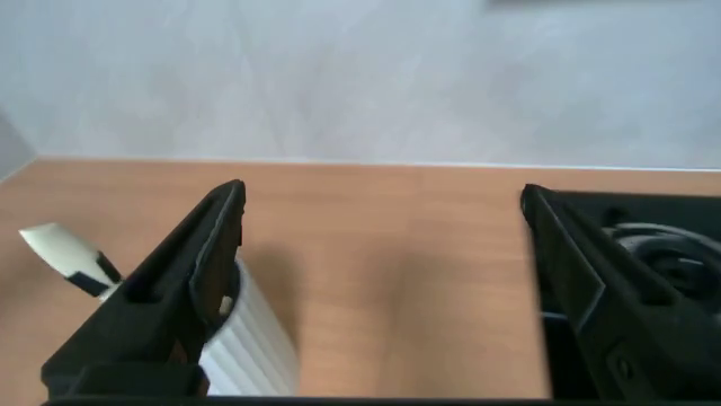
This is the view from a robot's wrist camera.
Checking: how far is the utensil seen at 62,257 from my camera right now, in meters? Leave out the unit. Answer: 0.297
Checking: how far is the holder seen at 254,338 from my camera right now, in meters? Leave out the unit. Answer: 0.366
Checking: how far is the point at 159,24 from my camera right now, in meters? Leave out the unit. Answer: 0.688
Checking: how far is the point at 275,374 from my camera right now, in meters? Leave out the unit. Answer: 0.410
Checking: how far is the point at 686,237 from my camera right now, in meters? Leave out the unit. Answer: 0.542
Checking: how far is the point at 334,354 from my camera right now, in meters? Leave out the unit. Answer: 0.485
